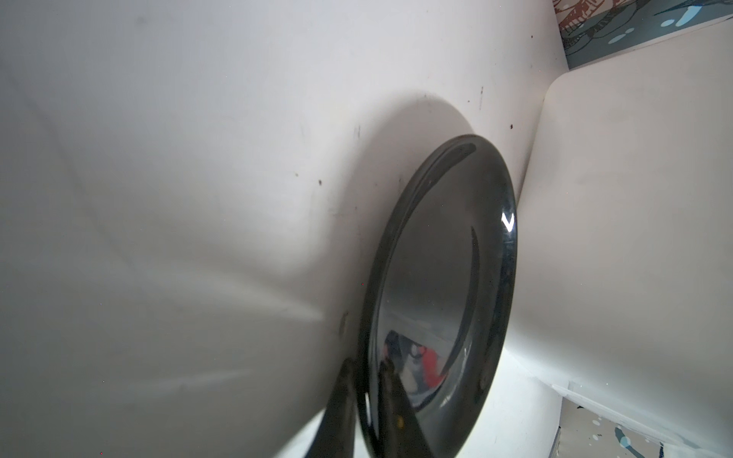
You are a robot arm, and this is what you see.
Q1. Distance of the spot at pixel (373,349) from the lens?
A1. 8.7 cm

Q2. From where this photo was taken, how far away is the spot at pixel (448,74)?
A2. 11.7 cm

Q3. From the camera's point of view, is the spot at pixel (468,409) or the spot at pixel (502,391) farther away?
A3. The spot at pixel (502,391)

Q4. Depth of the spot at pixel (388,300) from the viewer?
A4. 10.0 cm

Q5. At what distance from the camera does the spot at pixel (166,107) appear?
A5. 4.9 cm

